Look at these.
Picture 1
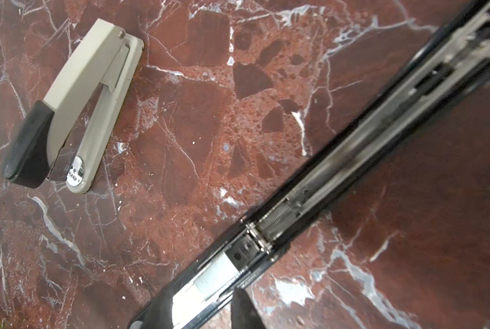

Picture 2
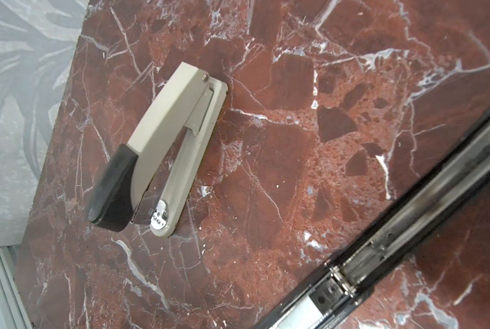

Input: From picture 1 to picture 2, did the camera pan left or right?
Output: left
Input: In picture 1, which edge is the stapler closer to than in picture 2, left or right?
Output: left
